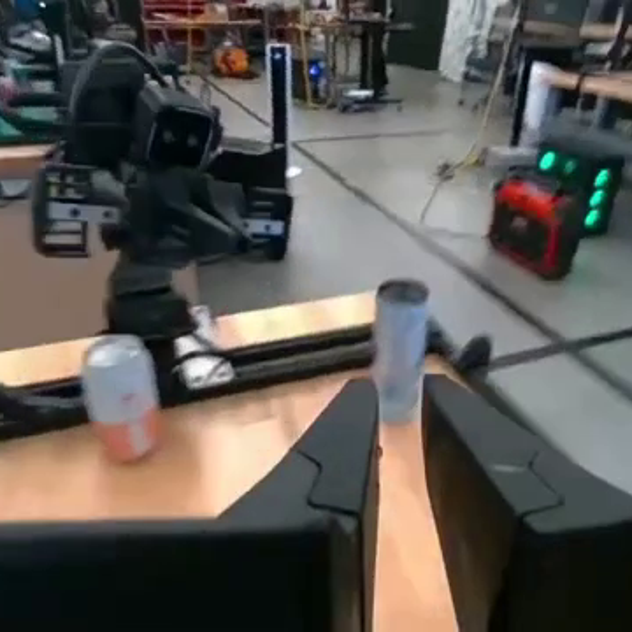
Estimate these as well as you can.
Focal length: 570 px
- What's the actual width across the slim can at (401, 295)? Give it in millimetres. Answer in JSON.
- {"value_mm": 55}
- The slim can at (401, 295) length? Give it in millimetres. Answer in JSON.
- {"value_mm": 165}
